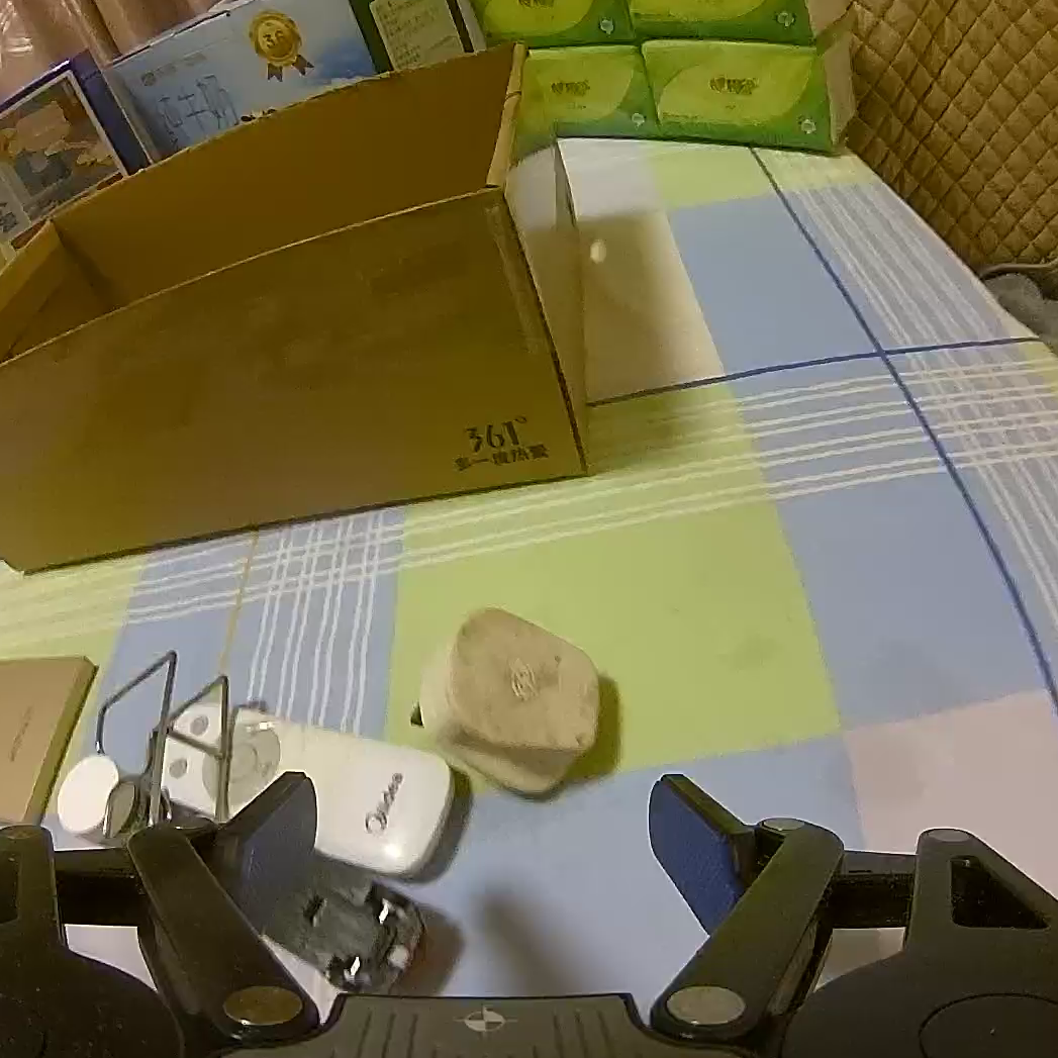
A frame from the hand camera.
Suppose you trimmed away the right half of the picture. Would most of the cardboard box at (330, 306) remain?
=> yes
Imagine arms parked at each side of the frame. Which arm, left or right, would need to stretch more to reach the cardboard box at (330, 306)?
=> right
